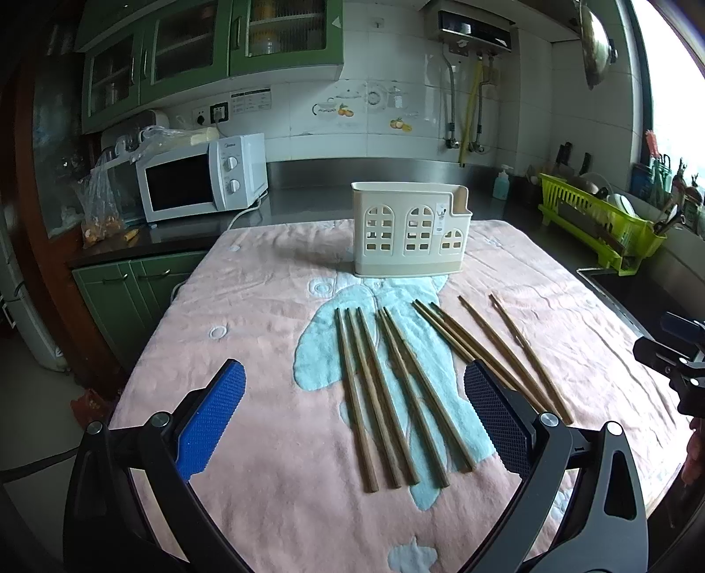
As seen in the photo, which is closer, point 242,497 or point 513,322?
point 242,497

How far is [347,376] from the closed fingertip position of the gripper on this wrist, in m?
0.156

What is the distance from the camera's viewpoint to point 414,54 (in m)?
0.837

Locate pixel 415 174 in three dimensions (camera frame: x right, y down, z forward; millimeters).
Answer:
(274, -499, 1140)

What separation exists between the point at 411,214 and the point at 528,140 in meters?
1.053

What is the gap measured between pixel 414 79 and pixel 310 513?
1337 millimetres

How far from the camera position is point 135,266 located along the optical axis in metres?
0.665

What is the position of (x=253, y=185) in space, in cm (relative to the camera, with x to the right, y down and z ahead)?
(-34.3, -33.3, 82.6)

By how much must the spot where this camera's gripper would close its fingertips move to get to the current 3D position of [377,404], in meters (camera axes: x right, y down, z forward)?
(0.021, 0.079, 0.110)

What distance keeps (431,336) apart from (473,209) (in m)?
0.702

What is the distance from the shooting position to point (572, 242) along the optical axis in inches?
26.37

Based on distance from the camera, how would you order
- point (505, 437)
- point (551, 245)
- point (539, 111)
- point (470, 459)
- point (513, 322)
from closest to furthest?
1. point (505, 437)
2. point (470, 459)
3. point (513, 322)
4. point (551, 245)
5. point (539, 111)

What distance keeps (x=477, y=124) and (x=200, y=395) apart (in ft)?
4.473

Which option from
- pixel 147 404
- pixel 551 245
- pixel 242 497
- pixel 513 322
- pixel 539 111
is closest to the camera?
pixel 242 497

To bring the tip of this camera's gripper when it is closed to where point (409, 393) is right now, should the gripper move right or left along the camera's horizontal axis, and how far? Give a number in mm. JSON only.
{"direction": "right", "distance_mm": 54}

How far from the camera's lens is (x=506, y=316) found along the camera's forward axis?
1.133 ft

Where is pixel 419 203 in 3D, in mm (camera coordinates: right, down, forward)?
(94, -119, 377)

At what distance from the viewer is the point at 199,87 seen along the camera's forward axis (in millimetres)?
617

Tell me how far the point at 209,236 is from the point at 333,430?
643mm

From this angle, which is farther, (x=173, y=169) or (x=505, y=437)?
(x=173, y=169)

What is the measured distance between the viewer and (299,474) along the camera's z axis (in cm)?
18.1

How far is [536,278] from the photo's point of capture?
437 millimetres

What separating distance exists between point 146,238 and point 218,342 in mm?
670

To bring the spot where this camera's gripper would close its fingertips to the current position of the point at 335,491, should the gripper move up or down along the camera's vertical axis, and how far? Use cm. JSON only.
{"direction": "down", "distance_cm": 13.0}

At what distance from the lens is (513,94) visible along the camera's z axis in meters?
0.847

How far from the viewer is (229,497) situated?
0.153 metres

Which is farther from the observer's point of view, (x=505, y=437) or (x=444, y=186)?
(x=444, y=186)
